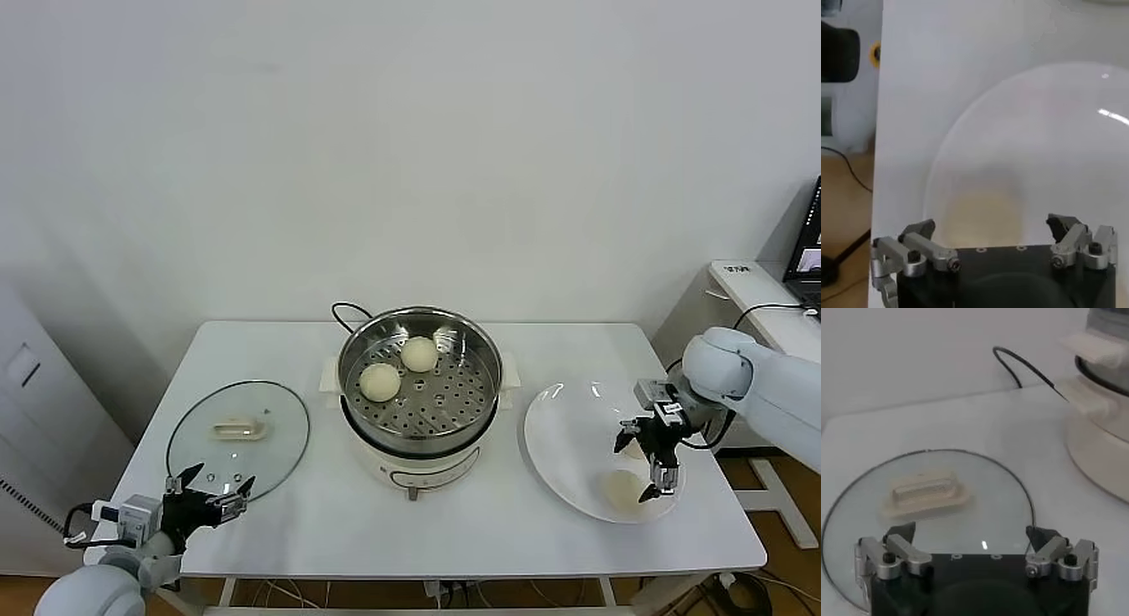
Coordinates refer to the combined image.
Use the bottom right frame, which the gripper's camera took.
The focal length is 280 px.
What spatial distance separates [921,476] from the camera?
1.087 ft

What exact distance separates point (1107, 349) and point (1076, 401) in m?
0.071

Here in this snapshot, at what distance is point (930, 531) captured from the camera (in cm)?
34.3

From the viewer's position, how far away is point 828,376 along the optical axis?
0.554 m

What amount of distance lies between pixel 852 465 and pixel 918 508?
19.7 cm

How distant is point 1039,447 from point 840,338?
1.420 ft

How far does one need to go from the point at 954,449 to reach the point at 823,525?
0.754ft

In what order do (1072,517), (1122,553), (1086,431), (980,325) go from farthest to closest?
1. (980,325)
2. (1086,431)
3. (1072,517)
4. (1122,553)

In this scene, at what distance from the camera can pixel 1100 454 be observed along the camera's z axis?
0.372 metres

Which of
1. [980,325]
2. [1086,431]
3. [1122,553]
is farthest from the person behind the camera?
[980,325]

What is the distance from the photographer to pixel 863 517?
1.186 ft

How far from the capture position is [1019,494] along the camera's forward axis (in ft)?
1.277

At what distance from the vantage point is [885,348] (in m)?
0.550

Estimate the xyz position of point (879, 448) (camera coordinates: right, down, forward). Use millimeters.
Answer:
(-176, -24, 494)

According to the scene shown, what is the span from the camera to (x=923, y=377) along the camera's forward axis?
60.3 cm

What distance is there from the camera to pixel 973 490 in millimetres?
395

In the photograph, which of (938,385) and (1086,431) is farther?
(938,385)

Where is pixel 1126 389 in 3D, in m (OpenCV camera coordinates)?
(0.166, -0.080, 0.314)

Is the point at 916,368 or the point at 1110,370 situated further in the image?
the point at 916,368

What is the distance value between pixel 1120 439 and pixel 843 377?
1.724ft

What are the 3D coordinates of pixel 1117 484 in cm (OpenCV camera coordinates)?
(18.4, 3.0, 36.7)

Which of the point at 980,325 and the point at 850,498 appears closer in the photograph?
the point at 850,498

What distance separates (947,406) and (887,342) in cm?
17.7
